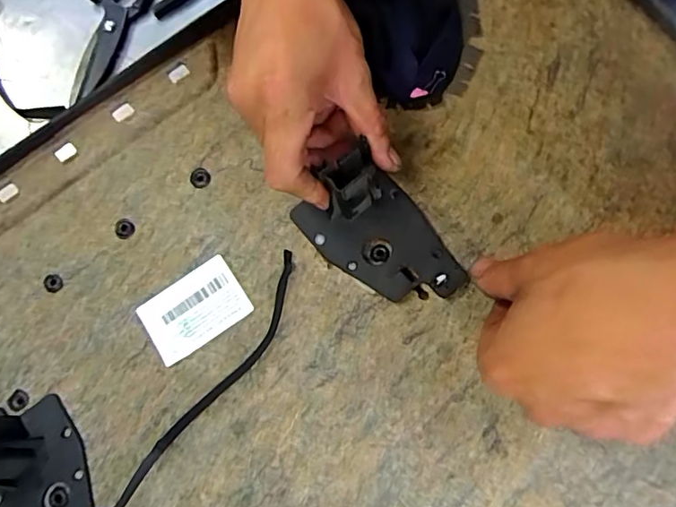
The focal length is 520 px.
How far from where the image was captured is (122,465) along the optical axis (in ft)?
1.055

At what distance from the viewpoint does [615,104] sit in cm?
27.0

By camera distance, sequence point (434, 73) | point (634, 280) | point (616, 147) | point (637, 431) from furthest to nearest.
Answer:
point (434, 73) → point (616, 147) → point (637, 431) → point (634, 280)

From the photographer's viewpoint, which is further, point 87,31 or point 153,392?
point 87,31

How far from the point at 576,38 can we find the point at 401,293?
167mm

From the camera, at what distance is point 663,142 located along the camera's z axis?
0.256 meters

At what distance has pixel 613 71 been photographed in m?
0.257

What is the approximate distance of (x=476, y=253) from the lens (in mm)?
340

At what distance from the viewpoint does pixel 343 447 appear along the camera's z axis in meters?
0.302

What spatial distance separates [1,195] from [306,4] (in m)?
0.247

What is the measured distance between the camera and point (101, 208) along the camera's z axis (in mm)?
377

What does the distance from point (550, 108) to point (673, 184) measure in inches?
3.32

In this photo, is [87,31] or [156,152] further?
[87,31]

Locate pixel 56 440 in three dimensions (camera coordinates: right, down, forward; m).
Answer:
(-0.181, 0.121, 0.332)

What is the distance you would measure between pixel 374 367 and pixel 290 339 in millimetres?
58

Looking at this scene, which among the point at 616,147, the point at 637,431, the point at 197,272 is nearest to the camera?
the point at 637,431

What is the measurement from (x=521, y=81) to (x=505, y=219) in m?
0.085

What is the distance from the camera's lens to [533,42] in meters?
0.293

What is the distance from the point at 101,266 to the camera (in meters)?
0.370

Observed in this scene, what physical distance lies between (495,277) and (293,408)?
145 mm

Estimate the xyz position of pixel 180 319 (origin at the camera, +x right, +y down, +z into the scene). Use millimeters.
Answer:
(-106, 45, 354)

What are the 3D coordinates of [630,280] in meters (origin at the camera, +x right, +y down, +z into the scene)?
(0.105, 0.010, 0.185)

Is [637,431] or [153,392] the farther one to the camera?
[153,392]
